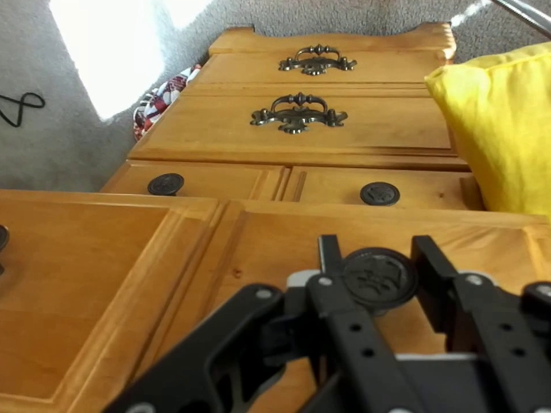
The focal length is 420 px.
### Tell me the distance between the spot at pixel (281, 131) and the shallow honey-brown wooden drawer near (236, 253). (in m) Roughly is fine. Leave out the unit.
0.27

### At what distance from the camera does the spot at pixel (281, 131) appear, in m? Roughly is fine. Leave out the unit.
0.46

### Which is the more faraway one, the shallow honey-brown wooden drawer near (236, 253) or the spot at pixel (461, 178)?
spot at pixel (461, 178)

